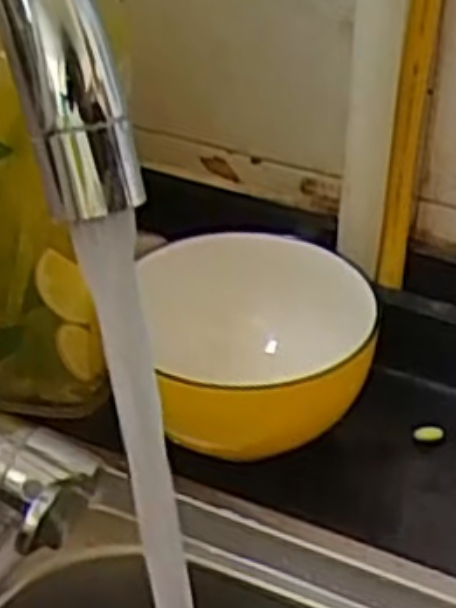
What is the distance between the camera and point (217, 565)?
0.52 metres

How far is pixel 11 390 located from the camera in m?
0.58

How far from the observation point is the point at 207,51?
26.59 inches

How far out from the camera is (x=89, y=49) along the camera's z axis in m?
0.25

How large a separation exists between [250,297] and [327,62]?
15.1cm

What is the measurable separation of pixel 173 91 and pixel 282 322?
18.9 cm

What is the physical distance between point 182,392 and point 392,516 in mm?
126

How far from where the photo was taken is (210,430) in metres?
0.52

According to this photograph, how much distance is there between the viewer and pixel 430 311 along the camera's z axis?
60.6 cm

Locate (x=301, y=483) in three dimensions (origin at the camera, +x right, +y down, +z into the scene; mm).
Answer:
(37, 91, 555)

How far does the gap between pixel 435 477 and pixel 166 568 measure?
0.29 metres

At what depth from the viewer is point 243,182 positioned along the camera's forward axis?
2.343 ft

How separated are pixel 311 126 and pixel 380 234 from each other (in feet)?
0.28

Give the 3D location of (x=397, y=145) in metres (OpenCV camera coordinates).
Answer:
(0.093, -0.086, 0.614)

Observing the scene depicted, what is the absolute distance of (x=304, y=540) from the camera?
0.51m

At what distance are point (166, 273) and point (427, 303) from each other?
144 millimetres

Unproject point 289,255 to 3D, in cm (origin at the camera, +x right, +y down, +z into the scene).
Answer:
(3.3, -2.5, 59.0)

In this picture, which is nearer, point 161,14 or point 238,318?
point 238,318

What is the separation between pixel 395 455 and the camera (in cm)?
56.8
